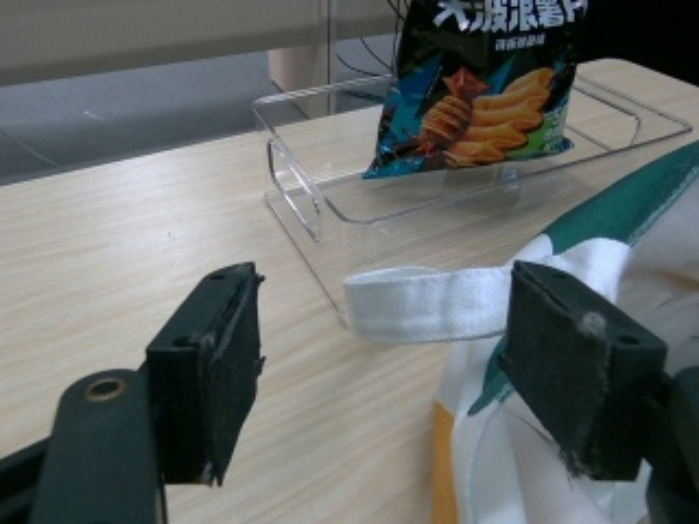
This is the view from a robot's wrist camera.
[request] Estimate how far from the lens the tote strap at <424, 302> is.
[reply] 16.4 centimeters.
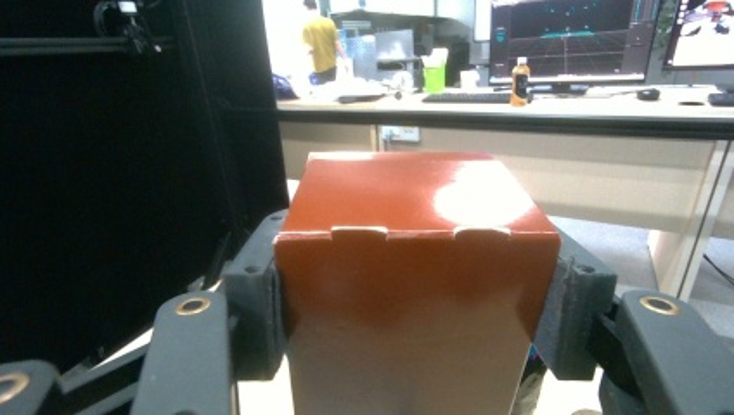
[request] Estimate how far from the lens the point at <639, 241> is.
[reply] 187.0 centimeters.
